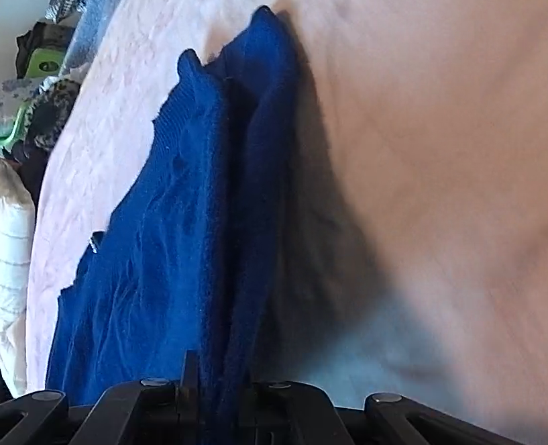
[INFO] foreground pick, the spot at (x=46, y=336) vs the spot at (x=543, y=296): The spot at (x=543, y=296).
[INFO] range the spot at (x=320, y=58) to the spot at (x=90, y=204): 405 mm.
[INFO] the spot at (x=292, y=303) distance to camera: 213 mm.
